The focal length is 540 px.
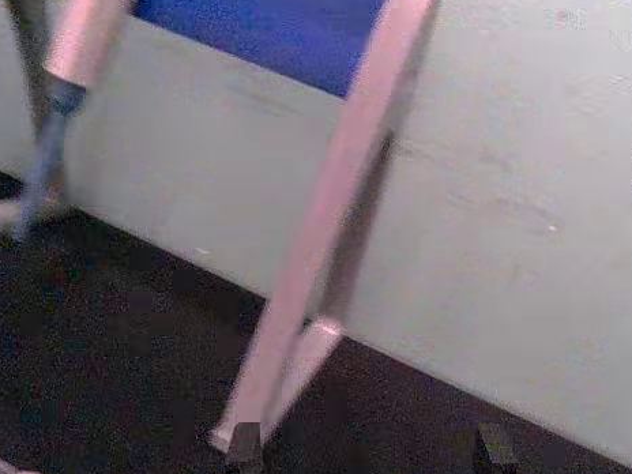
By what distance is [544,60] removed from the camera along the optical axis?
352mm

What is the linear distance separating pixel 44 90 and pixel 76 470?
296 mm

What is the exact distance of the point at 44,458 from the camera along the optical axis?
0.894ft

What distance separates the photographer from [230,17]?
292 mm

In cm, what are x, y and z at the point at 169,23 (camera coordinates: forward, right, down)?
(30.3, -7.9, -11.6)

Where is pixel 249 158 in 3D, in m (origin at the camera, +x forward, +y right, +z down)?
(0.448, -0.053, -0.064)

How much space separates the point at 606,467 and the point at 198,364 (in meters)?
0.32

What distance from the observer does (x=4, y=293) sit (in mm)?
378

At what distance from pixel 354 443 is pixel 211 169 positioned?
0.25m

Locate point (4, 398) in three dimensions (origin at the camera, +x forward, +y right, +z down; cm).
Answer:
(29.8, -17.2, 8.9)

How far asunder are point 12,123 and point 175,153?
7.02 inches

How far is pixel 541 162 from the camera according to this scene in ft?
1.21

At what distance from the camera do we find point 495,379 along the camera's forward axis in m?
0.42

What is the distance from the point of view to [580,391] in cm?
40.2

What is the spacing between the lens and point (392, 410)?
382mm

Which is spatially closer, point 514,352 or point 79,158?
point 514,352

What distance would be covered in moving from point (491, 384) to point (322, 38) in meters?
0.30

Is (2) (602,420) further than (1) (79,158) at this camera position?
No

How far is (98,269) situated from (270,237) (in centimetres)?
14.0

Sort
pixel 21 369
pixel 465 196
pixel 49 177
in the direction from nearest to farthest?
pixel 21 369
pixel 465 196
pixel 49 177

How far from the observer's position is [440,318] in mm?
426

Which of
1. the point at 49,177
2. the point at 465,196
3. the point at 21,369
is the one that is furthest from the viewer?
the point at 49,177

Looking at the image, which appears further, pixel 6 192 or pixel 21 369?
pixel 6 192
